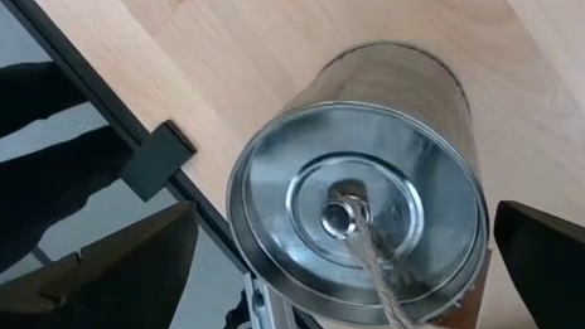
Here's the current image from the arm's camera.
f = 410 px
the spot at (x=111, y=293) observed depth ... 71 mm.
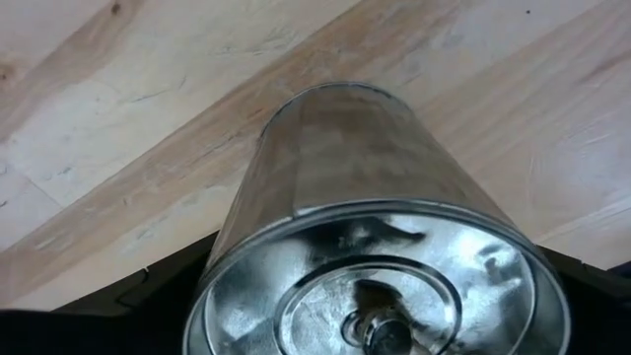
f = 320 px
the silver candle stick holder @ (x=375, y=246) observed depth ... 61 mm.
